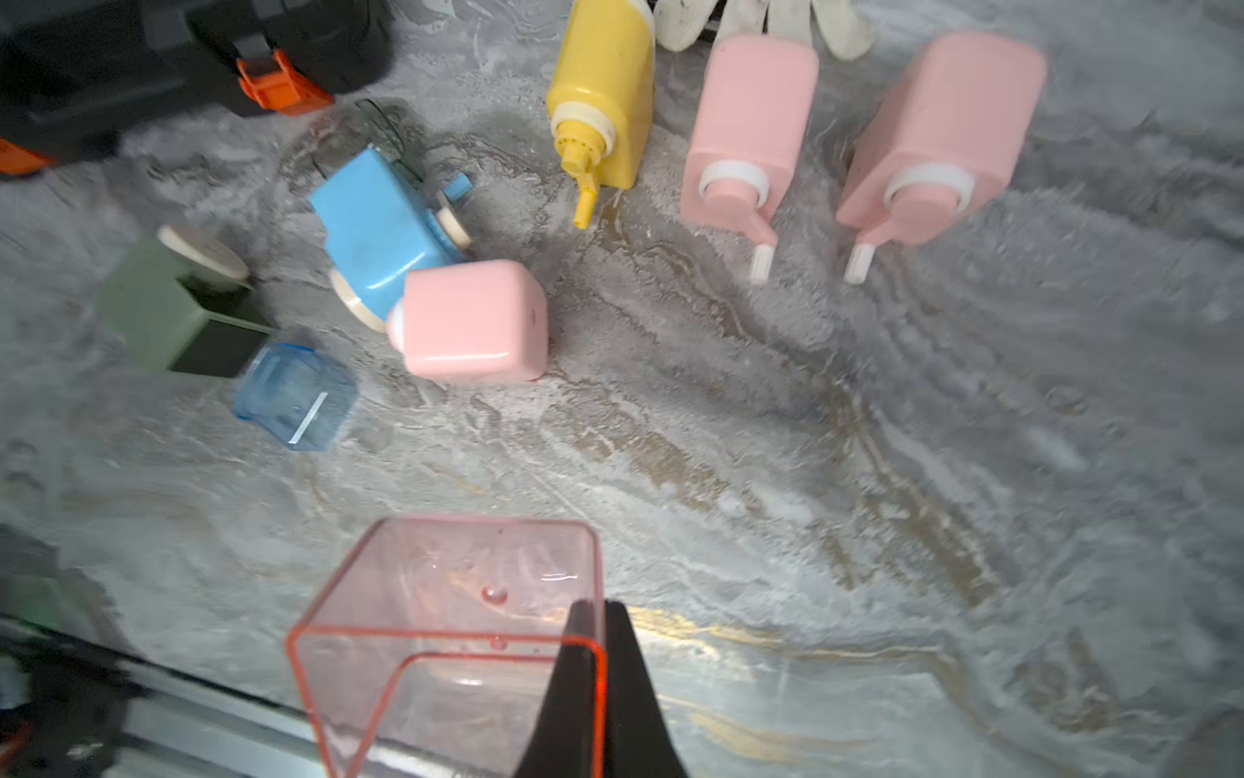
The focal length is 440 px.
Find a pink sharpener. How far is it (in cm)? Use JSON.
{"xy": [749, 131], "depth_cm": 21.2}
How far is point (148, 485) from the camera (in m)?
0.307
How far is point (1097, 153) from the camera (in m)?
0.275
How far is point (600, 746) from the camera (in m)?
0.069
